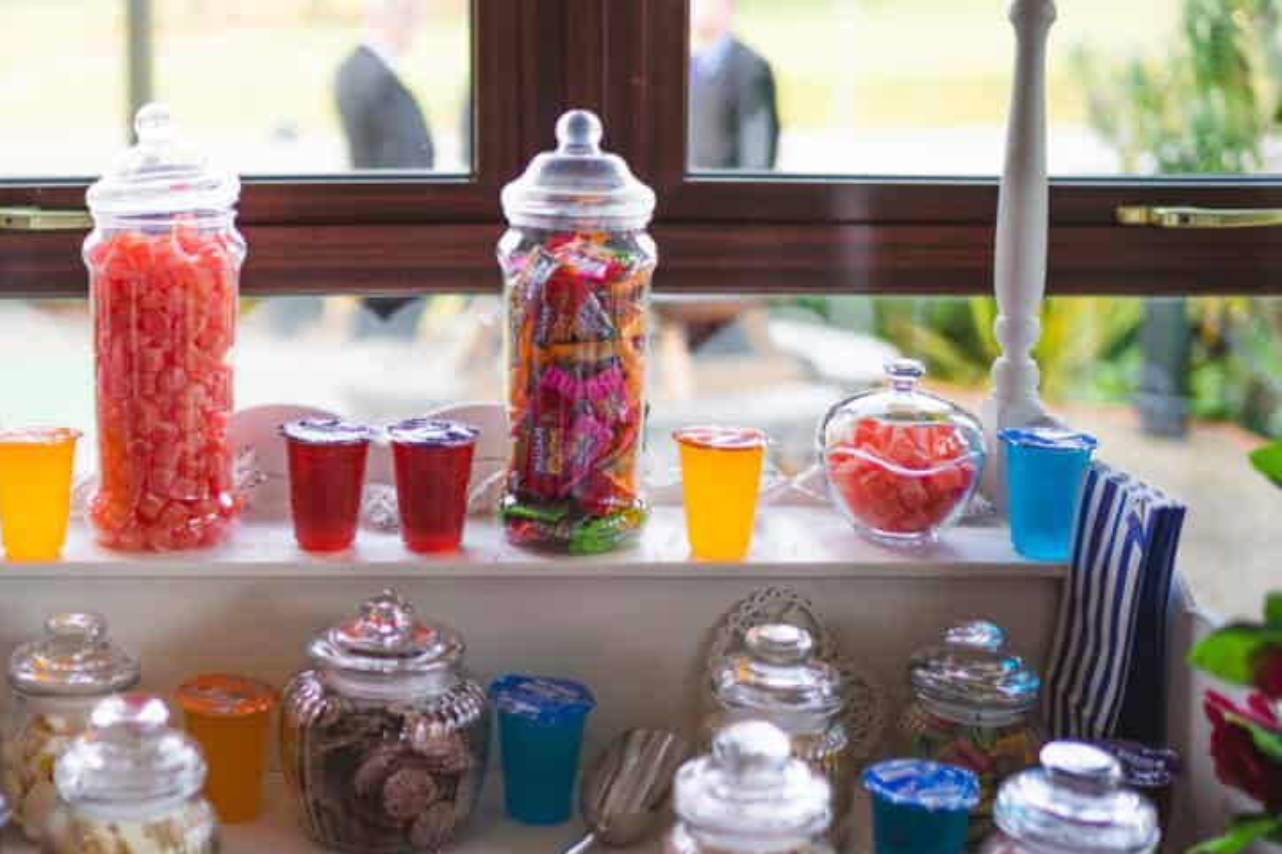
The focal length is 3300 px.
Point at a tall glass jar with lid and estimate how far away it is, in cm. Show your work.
Pixel: (578, 344)
Opposite edges: (575, 551), (582, 109)
Size in the image = sqrt((582 - 575)**2 + (551 - 109)**2) = 442 px
Real size ~ 27.0 cm
Distance from the camera = focal length * real size / size in the image = 3300 * 27.0 / 442 = 201.6 cm
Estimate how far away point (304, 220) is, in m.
2.321
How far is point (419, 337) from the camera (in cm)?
246.7
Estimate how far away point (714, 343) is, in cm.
252.0
